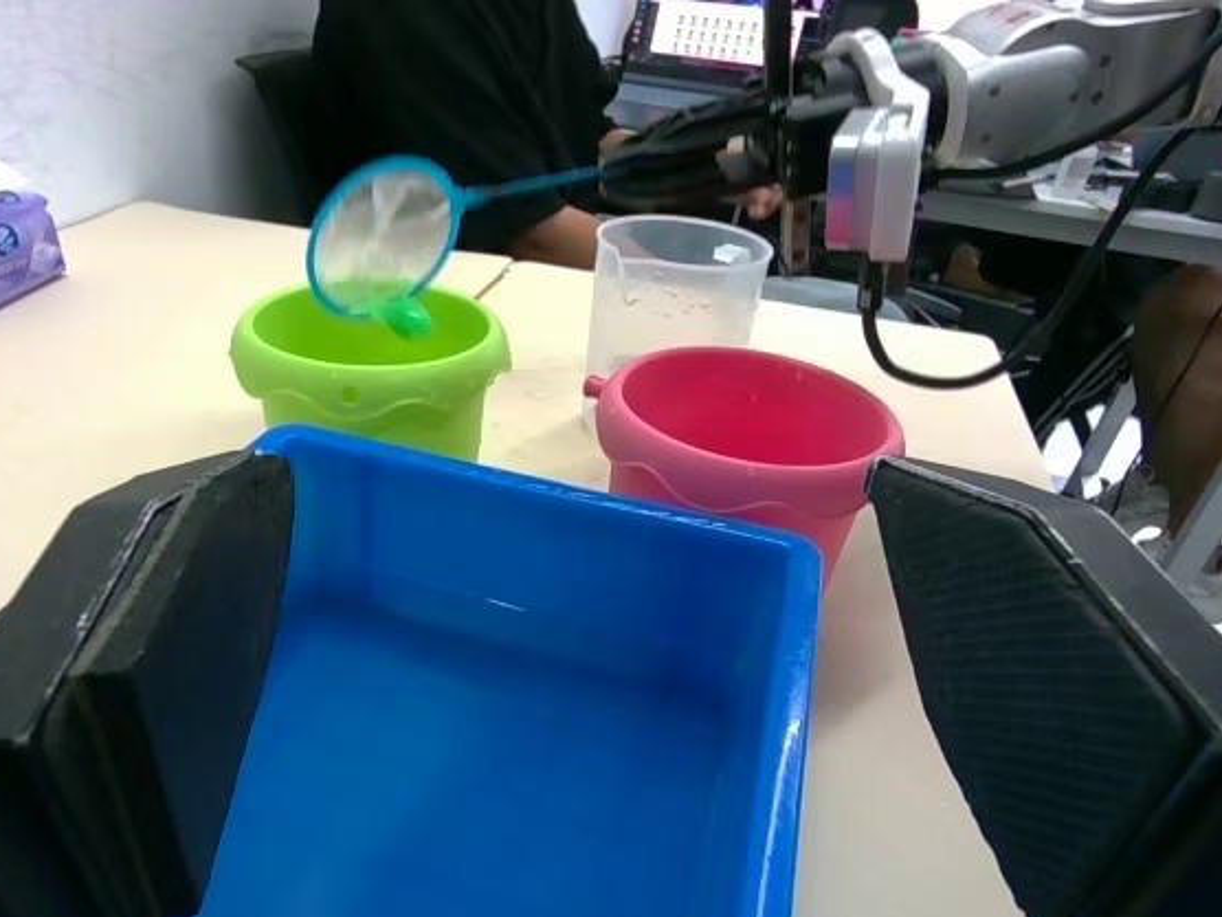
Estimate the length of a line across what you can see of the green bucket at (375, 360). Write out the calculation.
Real size ~ 10.1 cm
Edges: (234, 337), (490, 380)
Apparent size = sqrt((490 - 234)**2 + (380 - 337)**2) = 260 px
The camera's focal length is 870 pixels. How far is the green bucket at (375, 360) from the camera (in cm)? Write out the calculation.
Depth = focal length * real size / apparent size = 870 * 10.1 / 260 = 33.8 cm
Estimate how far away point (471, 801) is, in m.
0.248
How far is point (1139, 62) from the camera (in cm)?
32.8
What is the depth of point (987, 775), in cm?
7.6
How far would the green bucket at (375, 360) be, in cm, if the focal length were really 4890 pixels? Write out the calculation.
Depth = focal length * real size / apparent size = 4890 * 10.1 / 260 = 190.0 cm
